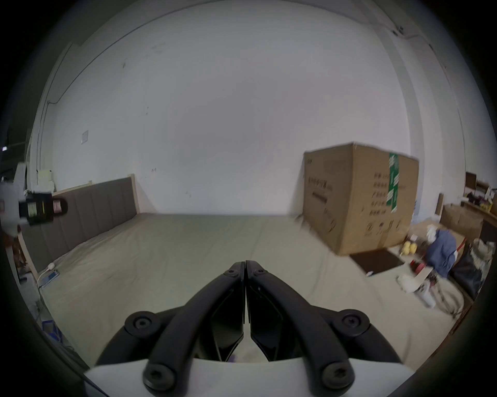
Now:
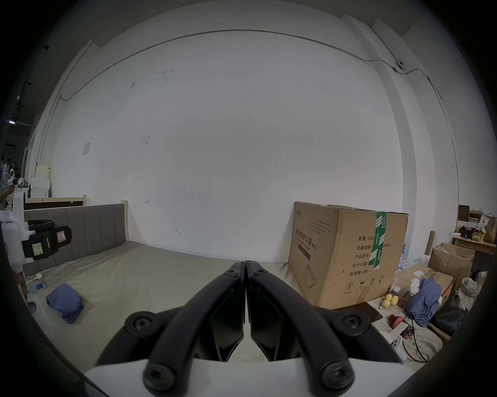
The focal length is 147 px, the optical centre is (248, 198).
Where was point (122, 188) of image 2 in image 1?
[127, 162]
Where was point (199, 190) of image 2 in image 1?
[206, 148]
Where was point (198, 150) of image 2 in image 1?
[200, 109]
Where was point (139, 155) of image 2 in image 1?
[140, 127]
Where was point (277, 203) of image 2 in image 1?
[287, 153]
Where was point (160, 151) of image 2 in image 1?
[162, 117]
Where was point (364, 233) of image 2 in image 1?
[379, 170]
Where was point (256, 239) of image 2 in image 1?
[269, 191]
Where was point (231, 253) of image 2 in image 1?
[244, 209]
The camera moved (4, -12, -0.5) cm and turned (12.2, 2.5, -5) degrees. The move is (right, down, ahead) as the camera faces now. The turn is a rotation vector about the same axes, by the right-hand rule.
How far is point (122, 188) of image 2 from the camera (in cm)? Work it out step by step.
Same point in image 1: (127, 162)
Lens distortion: too large to triangulate
Estimated depth ~ 111.1 cm
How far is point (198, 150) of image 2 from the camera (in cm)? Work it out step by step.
Same point in image 1: (200, 109)
Lens distortion: too large to triangulate
Estimated depth ~ 110.2 cm
